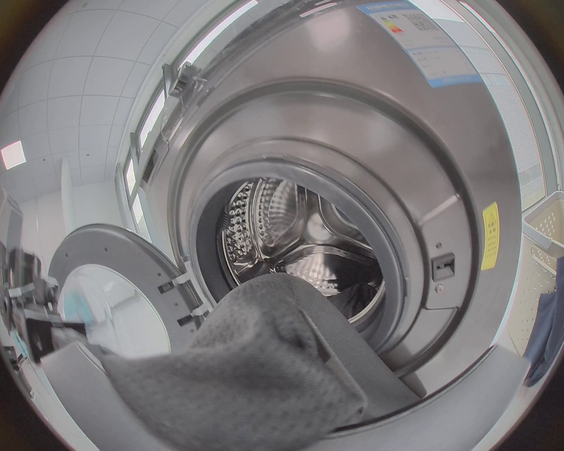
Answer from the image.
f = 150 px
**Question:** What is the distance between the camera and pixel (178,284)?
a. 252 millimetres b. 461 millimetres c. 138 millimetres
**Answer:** a

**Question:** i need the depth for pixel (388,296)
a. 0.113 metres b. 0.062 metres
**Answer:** a

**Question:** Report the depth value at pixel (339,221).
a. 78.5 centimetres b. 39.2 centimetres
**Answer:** b

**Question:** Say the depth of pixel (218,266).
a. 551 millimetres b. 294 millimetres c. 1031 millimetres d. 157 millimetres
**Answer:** b

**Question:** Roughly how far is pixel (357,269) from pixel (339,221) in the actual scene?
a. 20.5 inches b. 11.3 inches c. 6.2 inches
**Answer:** c

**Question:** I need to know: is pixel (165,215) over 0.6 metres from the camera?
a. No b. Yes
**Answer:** a

